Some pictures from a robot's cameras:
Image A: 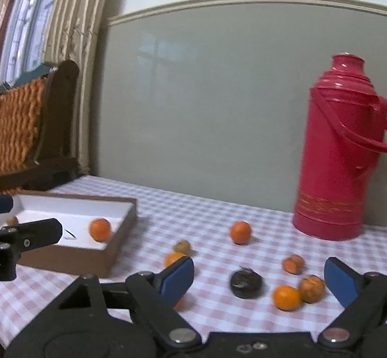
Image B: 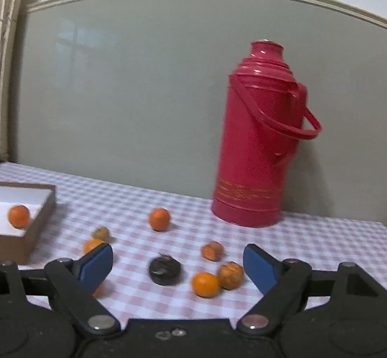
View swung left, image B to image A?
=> Yes
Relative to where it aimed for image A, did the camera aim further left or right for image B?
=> Right
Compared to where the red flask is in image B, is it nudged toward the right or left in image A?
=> Right
